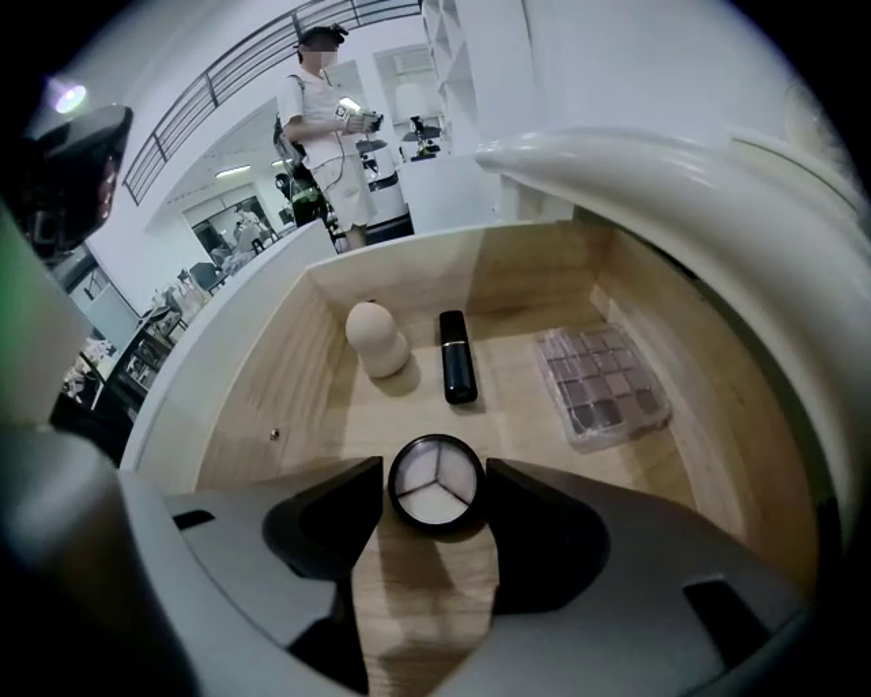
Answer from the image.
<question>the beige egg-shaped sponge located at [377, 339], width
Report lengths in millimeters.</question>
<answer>Looks like 32mm.</answer>
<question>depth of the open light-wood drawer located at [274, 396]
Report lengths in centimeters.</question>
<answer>It's roughly 10cm from the lens.</answer>
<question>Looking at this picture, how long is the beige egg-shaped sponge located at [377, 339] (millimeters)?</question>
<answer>Estimated 57mm.</answer>
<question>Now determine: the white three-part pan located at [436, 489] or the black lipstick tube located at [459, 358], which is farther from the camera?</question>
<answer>Looks like the black lipstick tube.</answer>
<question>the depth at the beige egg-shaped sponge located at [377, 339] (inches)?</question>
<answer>Close to 5in.</answer>
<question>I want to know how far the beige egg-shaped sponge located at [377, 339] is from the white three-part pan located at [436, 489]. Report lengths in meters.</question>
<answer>0.10m or so.</answer>
